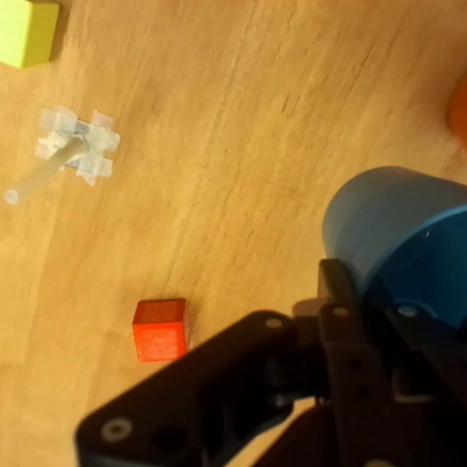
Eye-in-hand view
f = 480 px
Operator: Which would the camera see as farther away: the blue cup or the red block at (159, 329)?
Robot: the red block
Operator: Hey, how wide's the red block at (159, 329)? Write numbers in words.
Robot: four centimetres
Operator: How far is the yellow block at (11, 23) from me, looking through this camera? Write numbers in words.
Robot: twenty-four centimetres
